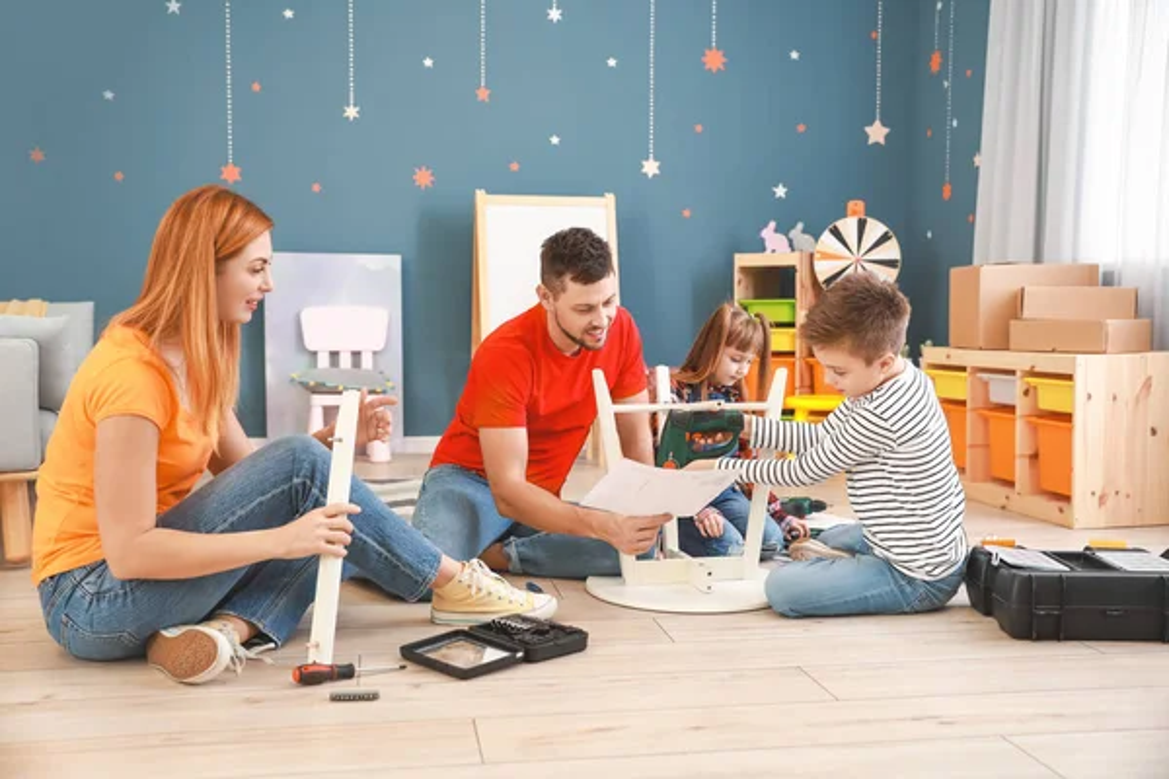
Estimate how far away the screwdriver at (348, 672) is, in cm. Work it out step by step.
Opposite edges: (291, 676), (406, 665)
Real size parallel to the image plane ~ 16.4 cm
Size in pixels = sqrt((406 - 291)**2 + (676 - 665)**2) = 116 px
Focal length ~ 1130 px
Depth = focal length * real size / size in pixels = 1130 * 16.4 / 116 = 159.8 cm
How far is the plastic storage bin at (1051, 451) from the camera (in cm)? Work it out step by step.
Opposite edges: (1051, 414), (1051, 494)
Real size parallel to the image plane ~ 21.5 cm
Size in pixels = 494 - 414 = 80 px
Depth = focal length * real size / size in pixels = 1130 * 21.5 / 80 = 303.7 cm
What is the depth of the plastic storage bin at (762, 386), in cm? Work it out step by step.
Opposite edges: (745, 378), (795, 378)
Real size parallel to the image plane ~ 18.8 cm
Size in pixels = 795 - 745 = 50 px
Depth = focal length * real size / size in pixels = 1130 * 18.8 / 50 = 424.9 cm
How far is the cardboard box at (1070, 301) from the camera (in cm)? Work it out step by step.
Opposite edges: (1020, 303), (1137, 303)
Real size parallel to the image plane ~ 32.5 cm
Size in pixels = 1137 - 1020 = 117 px
Depth = focal length * real size / size in pixels = 1130 * 32.5 / 117 = 313.9 cm
